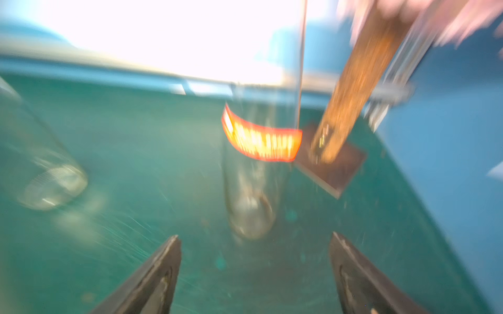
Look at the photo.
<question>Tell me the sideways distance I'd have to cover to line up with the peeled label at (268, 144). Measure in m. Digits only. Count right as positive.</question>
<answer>+0.013</answer>
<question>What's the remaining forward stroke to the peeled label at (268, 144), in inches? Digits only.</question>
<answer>3.1</answer>
